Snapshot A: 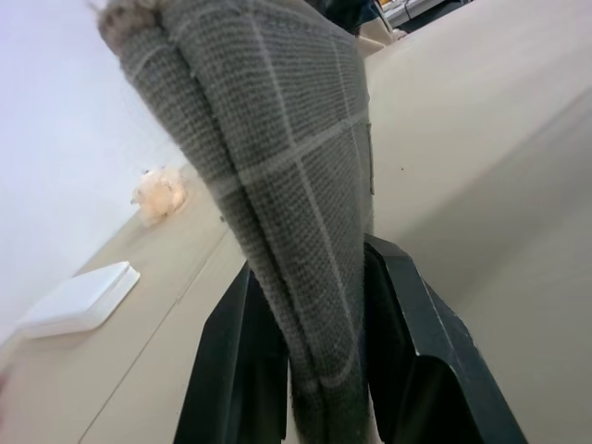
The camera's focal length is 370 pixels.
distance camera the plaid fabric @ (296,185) Looks like 5.6 cm.
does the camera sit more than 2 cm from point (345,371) Yep.
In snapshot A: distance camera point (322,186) About 6.1 cm from the camera.
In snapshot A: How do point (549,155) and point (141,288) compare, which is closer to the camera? Point (549,155), I think.
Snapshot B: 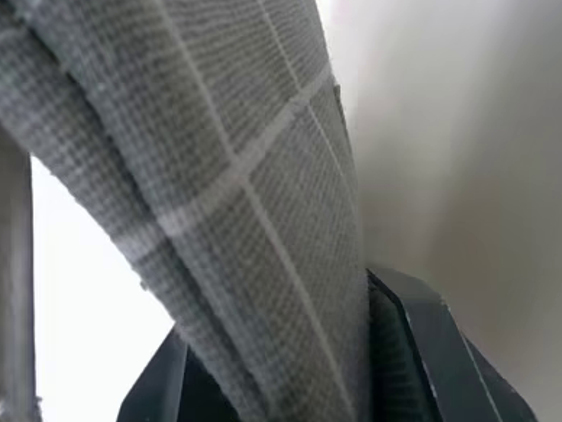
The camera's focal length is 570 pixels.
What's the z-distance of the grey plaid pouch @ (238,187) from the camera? The camera is 5.8 cm from the grey plaid pouch @ (238,187).
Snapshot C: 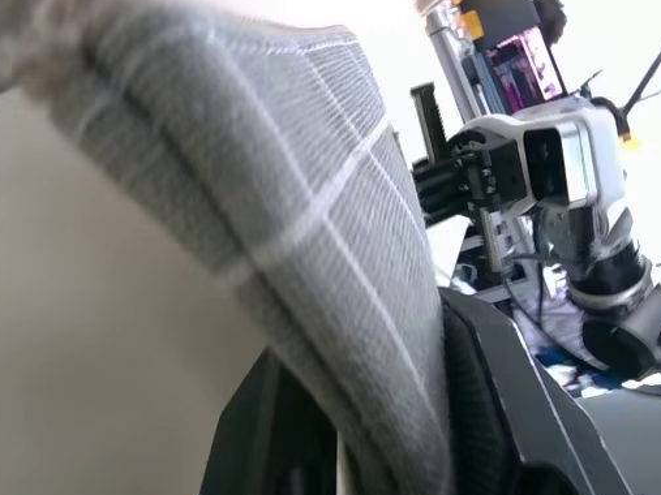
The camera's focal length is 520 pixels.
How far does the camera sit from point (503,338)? Close to 6.8 cm.
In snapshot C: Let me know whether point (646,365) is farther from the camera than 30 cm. Yep.
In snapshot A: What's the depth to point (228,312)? Around 6.7 cm.
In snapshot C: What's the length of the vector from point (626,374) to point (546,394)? About 41.7 cm.
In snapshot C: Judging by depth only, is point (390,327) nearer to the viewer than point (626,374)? Yep.
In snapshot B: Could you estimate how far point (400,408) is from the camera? Point (400,408) sits about 6.5 cm away.
